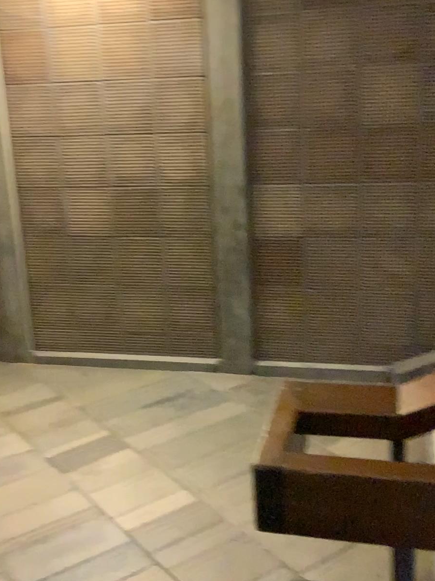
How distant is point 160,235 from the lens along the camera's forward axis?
3784mm

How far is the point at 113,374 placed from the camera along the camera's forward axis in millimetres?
3944

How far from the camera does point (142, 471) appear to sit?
3.00 meters

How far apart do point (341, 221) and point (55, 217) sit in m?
1.44

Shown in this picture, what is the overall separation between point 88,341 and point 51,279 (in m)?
0.37

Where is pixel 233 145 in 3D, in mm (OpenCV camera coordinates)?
(73, -675, 3558)

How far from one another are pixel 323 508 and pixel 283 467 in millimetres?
86

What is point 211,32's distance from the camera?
3427 millimetres

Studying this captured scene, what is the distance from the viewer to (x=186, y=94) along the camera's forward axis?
355 cm

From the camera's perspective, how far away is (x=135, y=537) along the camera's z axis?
2587 mm

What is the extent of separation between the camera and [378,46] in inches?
129

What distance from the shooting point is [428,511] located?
1.11 m

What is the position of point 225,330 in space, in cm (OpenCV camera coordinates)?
(4, 20, 385)

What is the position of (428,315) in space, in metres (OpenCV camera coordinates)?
(0.97, 0.11, 3.56)

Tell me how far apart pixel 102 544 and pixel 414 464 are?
1.66m

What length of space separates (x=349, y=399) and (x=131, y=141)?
258 cm

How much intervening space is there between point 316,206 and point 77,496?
5.44 ft

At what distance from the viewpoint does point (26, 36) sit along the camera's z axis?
11.9 feet
